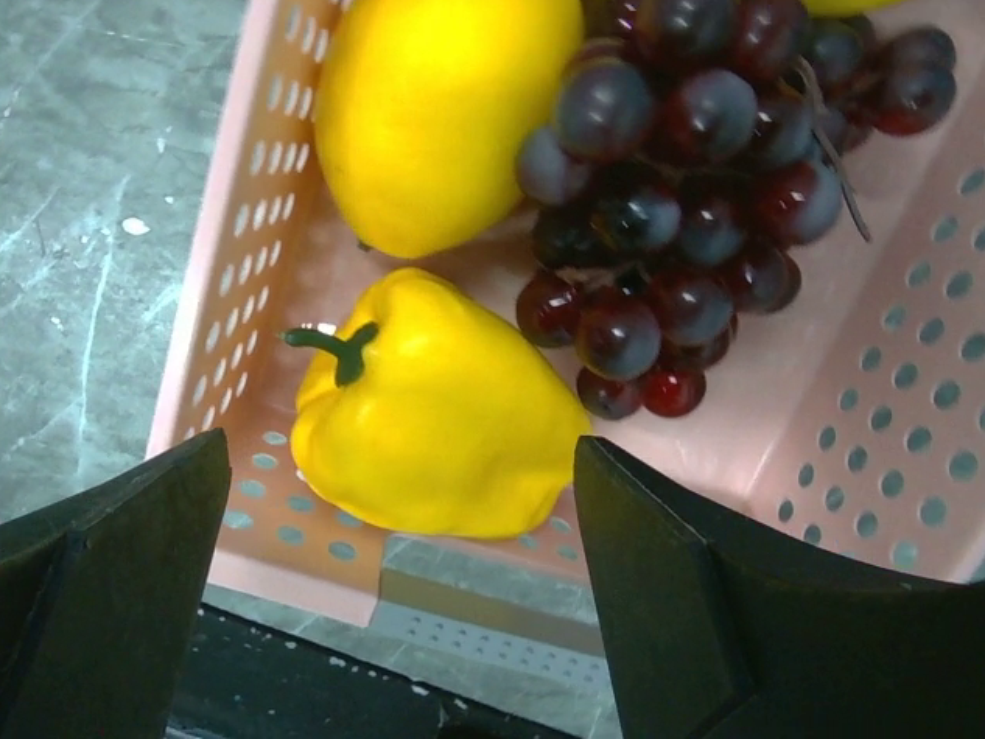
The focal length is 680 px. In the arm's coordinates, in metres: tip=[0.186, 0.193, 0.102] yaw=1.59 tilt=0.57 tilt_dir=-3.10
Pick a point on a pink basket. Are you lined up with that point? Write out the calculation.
Pink basket: at (879, 427)
Where the gripper would land: (406, 411)
Gap right in the image: about 0.146 m
Gap up in the image: about -0.019 m
Image right, in the arm's axes = (cos(yaw), sin(yaw)) = (cos(1.59), sin(1.59)) = (-0.019, 1.000)
Image up, in the arm's axes = (-sin(yaw), cos(yaw)) = (-1.000, -0.019)
Move = gap right * image right + gap up * image up = 0.146 * (-0.019, 1.000) + (-0.019) * (-1.000, -0.019) = (0.016, 0.146) m
Target = tip + move = (0.186, 0.193) + (0.016, 0.146) = (0.202, 0.339) m
Length of the move = sqrt(0.016^2 + 0.146^2) = 0.147 m
Lined up (within 0.02 m)? 0.147 >= 0.02, so no
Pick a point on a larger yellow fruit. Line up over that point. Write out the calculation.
Larger yellow fruit: at (441, 78)
Where the gripper would land: (406, 411)
Gap right in the image: about 0.009 m
Gap up in the image: about 0.079 m
Image right, in the arm's axes = (cos(yaw), sin(yaw)) = (cos(1.59), sin(1.59)) = (-0.019, 1.000)
Image up, in the arm's axes = (-sin(yaw), cos(yaw)) = (-1.000, -0.019)
Move = gap right * image right + gap up * image up = 0.009 * (-0.019, 1.000) + 0.079 * (-1.000, -0.019) = (-0.079, 0.007) m
Target = tip + move = (0.186, 0.193) + (-0.079, 0.007) = (0.107, 0.200) m
Length of the move = sqrt((-0.079)^2 + 0.007^2) = 0.079 m
Lined up before moving (within 0.02 m)? 0.079 >= 0.02, so no
